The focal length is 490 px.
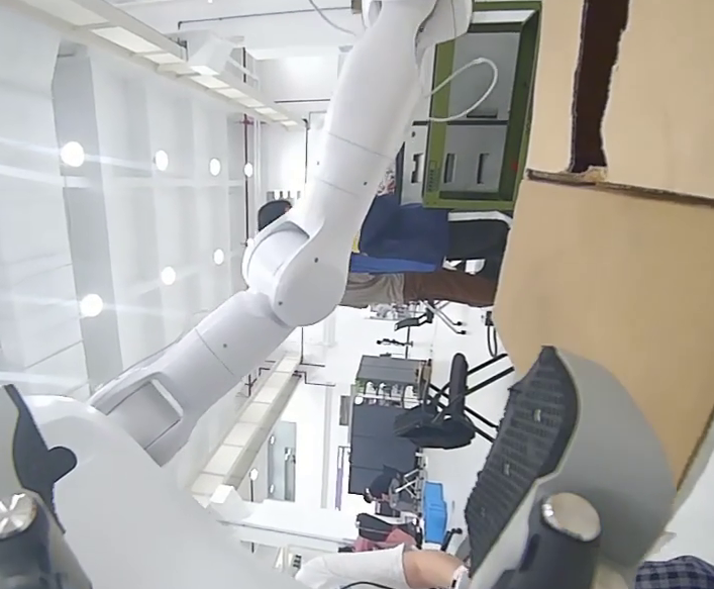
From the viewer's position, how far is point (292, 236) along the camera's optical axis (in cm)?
54.1

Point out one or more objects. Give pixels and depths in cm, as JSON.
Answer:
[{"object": "box wall", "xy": [618, 288], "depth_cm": 22.6}]

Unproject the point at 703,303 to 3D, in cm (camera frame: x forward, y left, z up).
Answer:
(16.5, -11.1, -0.3)

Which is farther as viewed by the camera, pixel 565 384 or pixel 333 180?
pixel 333 180

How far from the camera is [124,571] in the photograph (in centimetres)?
28.4

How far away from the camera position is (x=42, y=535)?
6.6 centimetres

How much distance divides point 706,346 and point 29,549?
189mm

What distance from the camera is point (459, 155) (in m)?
1.797

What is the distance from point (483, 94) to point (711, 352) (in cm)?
171.2

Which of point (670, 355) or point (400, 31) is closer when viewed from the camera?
point (670, 355)

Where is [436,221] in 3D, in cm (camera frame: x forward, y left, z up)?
(199.5, -29.5, 28.5)

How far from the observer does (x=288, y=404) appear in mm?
6013

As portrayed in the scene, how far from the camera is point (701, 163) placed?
0.559 ft

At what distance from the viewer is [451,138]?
70.15 inches

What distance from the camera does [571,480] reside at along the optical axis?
0.263 ft

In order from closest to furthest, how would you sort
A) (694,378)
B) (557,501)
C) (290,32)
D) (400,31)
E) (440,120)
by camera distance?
(557,501) → (694,378) → (400,31) → (440,120) → (290,32)

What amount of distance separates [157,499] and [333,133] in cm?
40.1

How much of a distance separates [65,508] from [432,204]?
5.271ft
